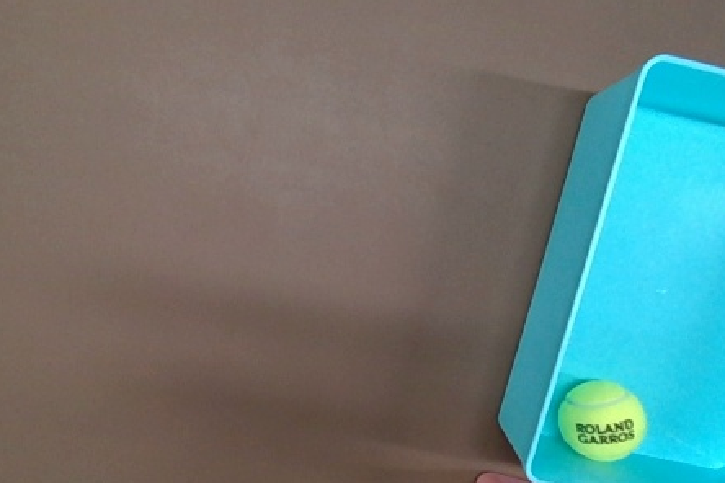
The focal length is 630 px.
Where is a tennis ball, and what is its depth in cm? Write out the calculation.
Position in the image: (601, 420)
Endpoints: (602, 381), (602, 460)
Size in pixels = 460 − 381 = 79 px
Physical size ≈ 6.8 cm
Depth = focal length × physical size / size in pixels = 630 × 6.8 / 79 = 54.2 cm
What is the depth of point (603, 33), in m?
0.52
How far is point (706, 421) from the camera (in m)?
0.58
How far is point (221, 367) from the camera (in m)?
0.57
